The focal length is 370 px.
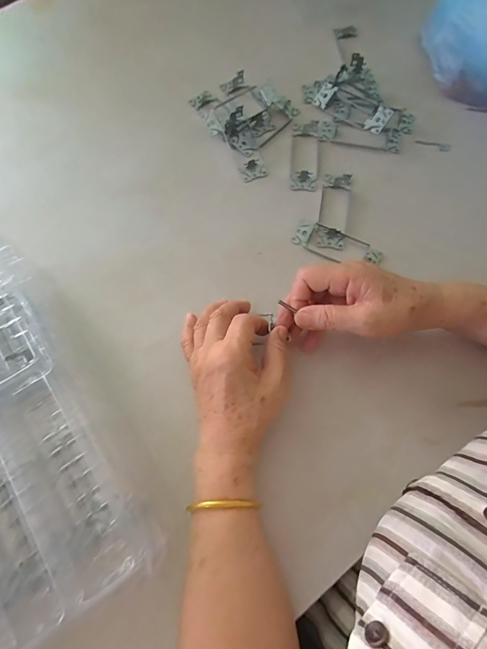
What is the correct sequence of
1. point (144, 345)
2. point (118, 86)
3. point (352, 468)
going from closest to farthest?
1. point (352, 468)
2. point (144, 345)
3. point (118, 86)

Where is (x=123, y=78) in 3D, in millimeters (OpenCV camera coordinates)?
(-180, -368, 551)

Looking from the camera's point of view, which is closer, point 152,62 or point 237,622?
point 237,622

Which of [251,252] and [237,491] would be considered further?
[251,252]

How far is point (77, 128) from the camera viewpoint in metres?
0.512

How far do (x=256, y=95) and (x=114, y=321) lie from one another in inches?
14.44

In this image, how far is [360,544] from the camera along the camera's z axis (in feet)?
1.134

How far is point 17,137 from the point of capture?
50.2 cm

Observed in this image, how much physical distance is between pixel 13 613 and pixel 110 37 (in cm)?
72.1

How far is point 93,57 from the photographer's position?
562mm

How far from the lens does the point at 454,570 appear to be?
208 millimetres

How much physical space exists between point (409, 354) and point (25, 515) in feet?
1.250

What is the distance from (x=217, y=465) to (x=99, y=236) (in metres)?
0.310

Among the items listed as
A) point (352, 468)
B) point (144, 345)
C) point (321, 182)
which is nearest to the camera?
point (352, 468)

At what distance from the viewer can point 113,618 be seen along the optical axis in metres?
0.349

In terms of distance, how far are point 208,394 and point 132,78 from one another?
0.500 m

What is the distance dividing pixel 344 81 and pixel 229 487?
54.0cm

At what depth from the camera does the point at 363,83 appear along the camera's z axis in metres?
0.517

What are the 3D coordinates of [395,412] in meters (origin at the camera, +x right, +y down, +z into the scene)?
(0.157, 0.091, 0.381)

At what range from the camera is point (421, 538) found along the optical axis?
9.26 inches

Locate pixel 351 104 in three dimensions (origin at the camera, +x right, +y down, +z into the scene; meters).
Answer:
(0.146, -0.298, 0.498)

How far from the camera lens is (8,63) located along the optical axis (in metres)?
0.528

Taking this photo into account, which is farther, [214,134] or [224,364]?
[214,134]
